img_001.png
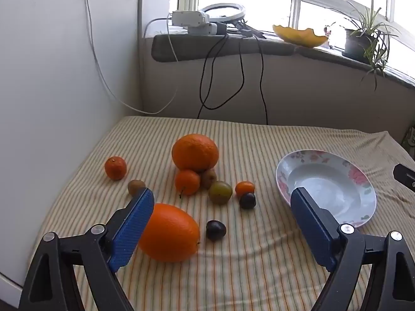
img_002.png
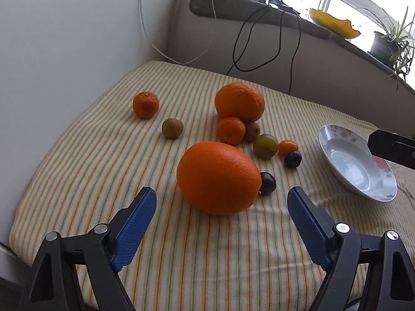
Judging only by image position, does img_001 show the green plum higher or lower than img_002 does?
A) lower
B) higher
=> A) lower
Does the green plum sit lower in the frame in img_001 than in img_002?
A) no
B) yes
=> B) yes
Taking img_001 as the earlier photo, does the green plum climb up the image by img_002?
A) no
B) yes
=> B) yes
